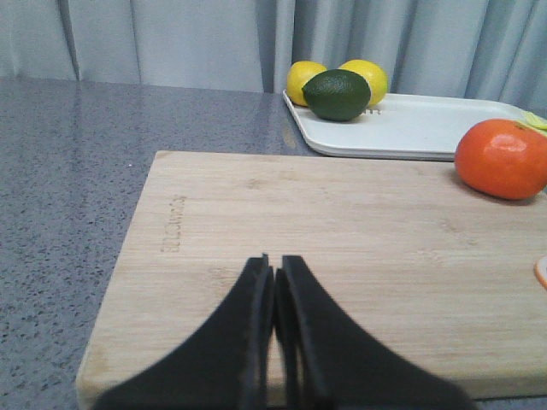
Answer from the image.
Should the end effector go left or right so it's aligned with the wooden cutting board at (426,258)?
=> right
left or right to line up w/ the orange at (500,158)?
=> right
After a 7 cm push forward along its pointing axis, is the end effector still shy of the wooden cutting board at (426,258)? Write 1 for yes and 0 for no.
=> 1
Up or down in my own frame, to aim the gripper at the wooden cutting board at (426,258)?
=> down
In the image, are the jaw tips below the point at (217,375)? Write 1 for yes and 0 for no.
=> 0
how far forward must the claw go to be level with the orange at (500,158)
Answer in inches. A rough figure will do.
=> about 8 in
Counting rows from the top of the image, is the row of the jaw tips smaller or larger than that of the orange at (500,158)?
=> larger
